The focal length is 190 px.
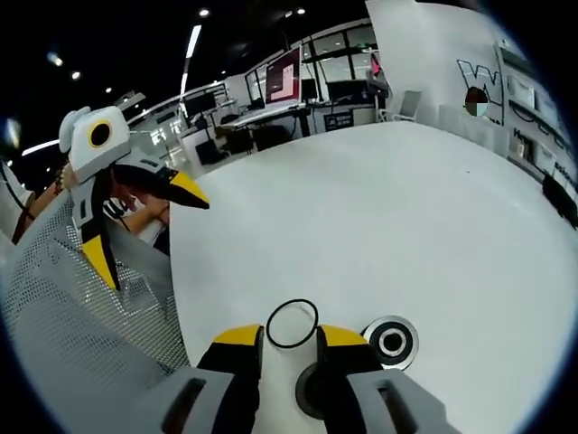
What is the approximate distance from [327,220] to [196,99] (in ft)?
11.55

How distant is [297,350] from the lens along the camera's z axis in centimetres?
12.4

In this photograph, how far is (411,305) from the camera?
13.1 centimetres

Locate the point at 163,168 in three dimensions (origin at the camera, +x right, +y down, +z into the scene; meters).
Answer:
(-0.133, -0.066, 0.161)

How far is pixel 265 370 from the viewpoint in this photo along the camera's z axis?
0.373 feet

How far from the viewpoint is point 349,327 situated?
0.13 meters

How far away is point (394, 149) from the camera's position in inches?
16.17

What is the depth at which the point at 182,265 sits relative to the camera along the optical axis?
0.21 metres

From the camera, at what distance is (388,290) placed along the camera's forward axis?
147mm

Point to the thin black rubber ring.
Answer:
[293,302]

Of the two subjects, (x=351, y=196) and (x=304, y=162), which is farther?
(x=304, y=162)

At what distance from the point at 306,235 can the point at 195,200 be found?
0.13 metres

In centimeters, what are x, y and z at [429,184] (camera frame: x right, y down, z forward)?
(24.4, -8.2, 26.3)

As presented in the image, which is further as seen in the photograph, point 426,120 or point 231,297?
point 426,120

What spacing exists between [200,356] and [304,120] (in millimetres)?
829

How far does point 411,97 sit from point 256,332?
235.1 cm

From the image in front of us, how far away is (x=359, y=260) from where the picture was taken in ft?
0.58

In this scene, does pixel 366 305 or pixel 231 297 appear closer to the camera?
pixel 366 305

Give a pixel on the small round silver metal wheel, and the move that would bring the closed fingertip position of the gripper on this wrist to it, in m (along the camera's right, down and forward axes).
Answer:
(391, 342), offset (0.062, 0.011, -0.029)
